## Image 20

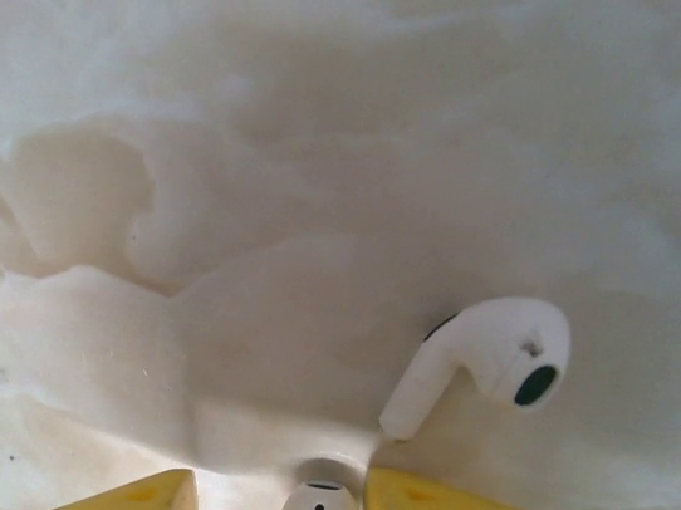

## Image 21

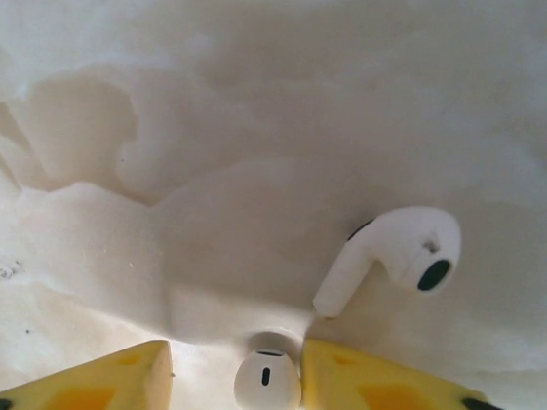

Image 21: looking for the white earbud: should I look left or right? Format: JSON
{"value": "right"}
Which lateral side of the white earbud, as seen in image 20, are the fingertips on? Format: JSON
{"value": "left"}
